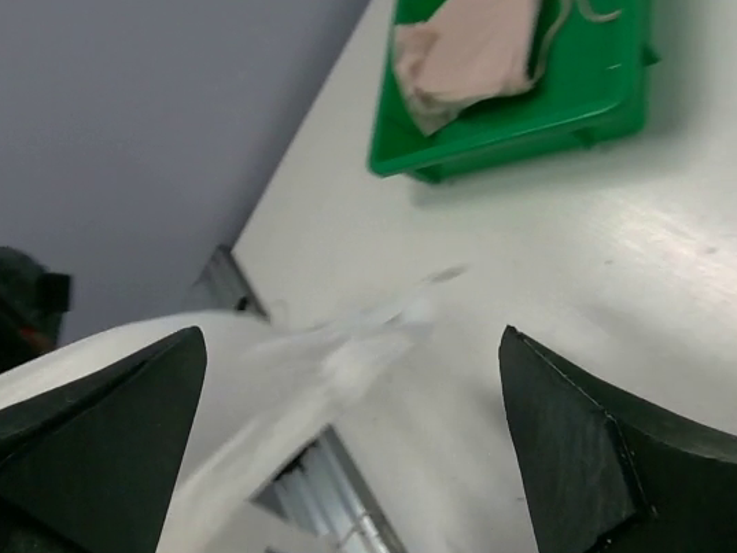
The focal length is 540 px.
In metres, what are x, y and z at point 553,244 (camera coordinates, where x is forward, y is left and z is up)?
(0.414, -0.143, 0.024)

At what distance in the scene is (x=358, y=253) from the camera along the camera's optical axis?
0.588 metres

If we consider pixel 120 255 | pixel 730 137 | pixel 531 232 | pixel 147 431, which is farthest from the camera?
pixel 120 255

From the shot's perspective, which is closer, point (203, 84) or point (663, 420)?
point (663, 420)

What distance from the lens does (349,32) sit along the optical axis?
76.1cm

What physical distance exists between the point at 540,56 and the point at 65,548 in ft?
1.600

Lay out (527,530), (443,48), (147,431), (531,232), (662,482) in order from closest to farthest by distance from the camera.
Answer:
(662,482), (147,431), (527,530), (531,232), (443,48)

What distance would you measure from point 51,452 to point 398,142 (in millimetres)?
477

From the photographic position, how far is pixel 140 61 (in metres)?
0.655

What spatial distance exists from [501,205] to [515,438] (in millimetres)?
352

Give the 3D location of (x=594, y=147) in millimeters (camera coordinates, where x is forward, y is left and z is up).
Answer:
(409, -173, 99)

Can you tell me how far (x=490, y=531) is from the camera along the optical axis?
1.280ft

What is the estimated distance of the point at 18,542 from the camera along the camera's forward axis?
2.85 inches

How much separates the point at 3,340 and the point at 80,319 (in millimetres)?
589

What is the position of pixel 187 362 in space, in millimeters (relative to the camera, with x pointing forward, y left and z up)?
(134, 45, -22)

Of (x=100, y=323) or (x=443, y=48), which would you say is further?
(x=100, y=323)

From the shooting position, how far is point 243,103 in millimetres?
742

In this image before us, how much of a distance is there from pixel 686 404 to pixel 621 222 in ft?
0.424

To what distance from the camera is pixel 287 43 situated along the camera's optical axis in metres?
0.728

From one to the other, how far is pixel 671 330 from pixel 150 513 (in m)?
0.325

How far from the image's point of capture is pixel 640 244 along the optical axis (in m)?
0.365

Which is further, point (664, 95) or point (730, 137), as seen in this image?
point (664, 95)

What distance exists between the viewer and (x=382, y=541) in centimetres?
45.9
